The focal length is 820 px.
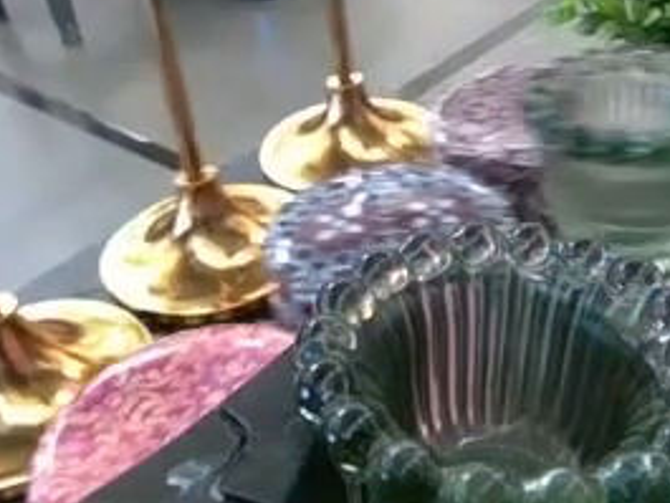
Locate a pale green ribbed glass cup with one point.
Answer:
(509,428)

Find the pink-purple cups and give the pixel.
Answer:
(377, 238)

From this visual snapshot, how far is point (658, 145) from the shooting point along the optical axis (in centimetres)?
12.6

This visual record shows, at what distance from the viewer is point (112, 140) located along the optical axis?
240.2cm

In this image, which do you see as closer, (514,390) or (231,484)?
(231,484)

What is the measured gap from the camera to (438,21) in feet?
8.81

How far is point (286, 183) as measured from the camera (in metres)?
0.29

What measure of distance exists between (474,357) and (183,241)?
164 millimetres

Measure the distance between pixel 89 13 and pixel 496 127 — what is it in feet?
10.83

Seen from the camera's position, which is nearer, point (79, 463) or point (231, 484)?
point (231, 484)

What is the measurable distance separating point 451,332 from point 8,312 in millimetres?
145

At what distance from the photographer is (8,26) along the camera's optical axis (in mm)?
3201

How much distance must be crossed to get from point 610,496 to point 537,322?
0.99 inches

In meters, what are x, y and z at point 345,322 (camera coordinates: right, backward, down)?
(0.001, -0.090, 0.008)

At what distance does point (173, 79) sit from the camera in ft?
0.76

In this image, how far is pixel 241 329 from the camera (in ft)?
0.57

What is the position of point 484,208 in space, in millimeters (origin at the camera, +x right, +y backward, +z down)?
(36, -196, -11)

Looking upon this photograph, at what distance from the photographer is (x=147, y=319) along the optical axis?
9.54 inches

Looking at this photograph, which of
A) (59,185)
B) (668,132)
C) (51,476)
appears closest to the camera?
(668,132)
